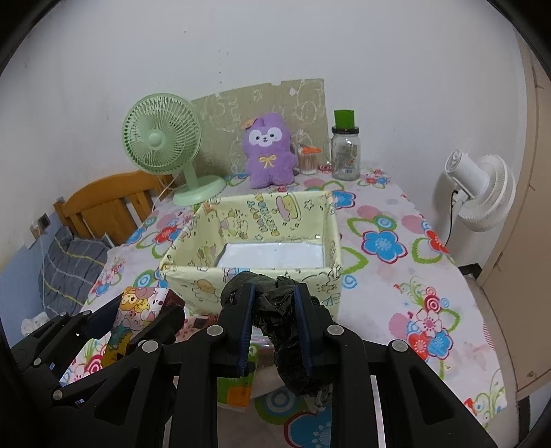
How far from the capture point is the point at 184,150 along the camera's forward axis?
44.9 centimetres

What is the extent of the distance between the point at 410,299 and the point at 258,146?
49.4 cm

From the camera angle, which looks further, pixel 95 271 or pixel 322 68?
pixel 95 271

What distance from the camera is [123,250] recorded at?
43.6cm

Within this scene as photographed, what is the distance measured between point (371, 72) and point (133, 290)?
737mm

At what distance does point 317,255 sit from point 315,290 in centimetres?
13.4

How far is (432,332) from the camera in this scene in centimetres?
18.7

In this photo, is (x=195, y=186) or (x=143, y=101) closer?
(x=143, y=101)

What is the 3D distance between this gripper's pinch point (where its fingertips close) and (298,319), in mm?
38

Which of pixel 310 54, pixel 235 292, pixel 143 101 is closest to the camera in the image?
pixel 235 292

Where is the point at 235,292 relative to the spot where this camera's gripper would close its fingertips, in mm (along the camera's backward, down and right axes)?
(-6, 1, -26)

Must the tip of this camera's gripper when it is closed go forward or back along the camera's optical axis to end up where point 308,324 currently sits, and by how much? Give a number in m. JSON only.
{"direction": "back", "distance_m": 0.050}

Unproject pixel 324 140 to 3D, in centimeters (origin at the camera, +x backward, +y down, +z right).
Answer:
(-60.3, -30.0, 15.9)

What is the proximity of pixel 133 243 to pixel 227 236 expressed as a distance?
0.289 meters

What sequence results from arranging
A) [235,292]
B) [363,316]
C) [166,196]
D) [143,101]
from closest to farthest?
[235,292]
[363,316]
[143,101]
[166,196]

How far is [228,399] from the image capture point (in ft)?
0.459

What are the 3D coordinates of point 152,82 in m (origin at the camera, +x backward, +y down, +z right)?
(-0.483, -0.514, -0.405)

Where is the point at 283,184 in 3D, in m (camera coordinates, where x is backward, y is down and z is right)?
(-0.555, -0.137, 0.026)

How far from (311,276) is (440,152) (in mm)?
775

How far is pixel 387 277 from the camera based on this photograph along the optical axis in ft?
0.890

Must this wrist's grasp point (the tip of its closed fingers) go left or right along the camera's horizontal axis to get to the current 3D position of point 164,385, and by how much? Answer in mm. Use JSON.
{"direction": "left", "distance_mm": 41}

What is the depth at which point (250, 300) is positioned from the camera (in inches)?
3.95

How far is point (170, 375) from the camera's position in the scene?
0.061m

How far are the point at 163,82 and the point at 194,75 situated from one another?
0.379 feet

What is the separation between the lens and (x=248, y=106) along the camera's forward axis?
0.555 meters

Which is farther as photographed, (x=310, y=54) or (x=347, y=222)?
(x=310, y=54)

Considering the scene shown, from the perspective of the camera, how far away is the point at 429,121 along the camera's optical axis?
0.499 metres
